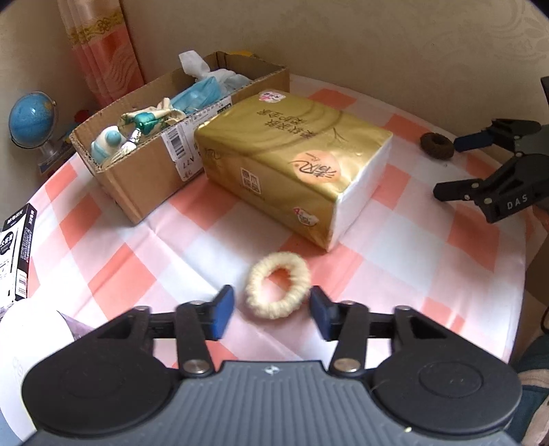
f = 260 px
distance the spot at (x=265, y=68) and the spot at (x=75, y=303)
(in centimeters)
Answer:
It comes to 32.5 cm.
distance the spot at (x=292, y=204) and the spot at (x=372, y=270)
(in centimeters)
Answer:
It comes to 7.6 cm.
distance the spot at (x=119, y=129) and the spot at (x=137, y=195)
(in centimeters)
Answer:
It comes to 7.0 cm.
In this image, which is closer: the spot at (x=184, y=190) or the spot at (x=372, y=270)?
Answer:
Pretty sure it's the spot at (x=372, y=270).
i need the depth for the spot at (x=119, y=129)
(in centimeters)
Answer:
The spot at (x=119, y=129) sits about 19.4 cm away.
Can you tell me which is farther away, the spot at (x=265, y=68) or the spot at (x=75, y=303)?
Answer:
The spot at (x=265, y=68) is deeper.
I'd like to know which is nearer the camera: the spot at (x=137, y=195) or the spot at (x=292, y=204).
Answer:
That's the spot at (x=292, y=204).
